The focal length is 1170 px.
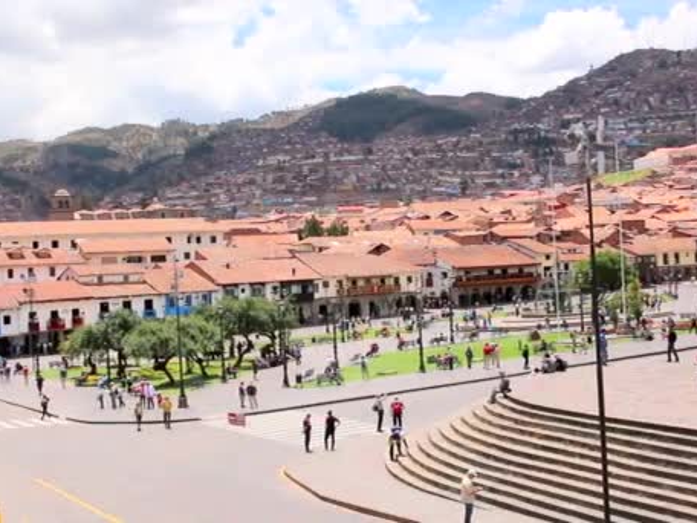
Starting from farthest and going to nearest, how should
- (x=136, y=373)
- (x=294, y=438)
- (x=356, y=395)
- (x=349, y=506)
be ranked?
1. (x=136, y=373)
2. (x=356, y=395)
3. (x=294, y=438)
4. (x=349, y=506)

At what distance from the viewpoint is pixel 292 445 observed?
98.1 feet

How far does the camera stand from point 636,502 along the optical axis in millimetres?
18359

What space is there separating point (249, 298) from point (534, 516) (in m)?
34.0

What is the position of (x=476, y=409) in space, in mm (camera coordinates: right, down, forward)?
(2836, 3278, 25878)

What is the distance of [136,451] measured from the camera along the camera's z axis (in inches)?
1208

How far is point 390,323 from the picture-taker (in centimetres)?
7498

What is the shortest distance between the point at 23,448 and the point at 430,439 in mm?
12966

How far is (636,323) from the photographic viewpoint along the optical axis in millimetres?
56356

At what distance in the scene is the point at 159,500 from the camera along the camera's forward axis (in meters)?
23.8

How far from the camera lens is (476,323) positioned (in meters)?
63.8

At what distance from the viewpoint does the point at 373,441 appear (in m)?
28.8

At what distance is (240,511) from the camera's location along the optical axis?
22.2 meters

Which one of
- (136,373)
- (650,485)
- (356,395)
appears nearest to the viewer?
(650,485)

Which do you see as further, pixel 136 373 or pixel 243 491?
pixel 136 373

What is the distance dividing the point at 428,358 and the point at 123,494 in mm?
24631

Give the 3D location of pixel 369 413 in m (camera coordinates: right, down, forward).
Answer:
(0.61, 4.53, 34.68)

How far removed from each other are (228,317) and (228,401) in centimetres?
1184

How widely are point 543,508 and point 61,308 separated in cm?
5433

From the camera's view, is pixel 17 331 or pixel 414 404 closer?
pixel 414 404

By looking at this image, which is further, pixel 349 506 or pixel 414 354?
pixel 414 354

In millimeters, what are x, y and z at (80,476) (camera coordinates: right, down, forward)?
(-6248, 5003, 27223)

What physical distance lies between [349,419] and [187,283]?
4229cm
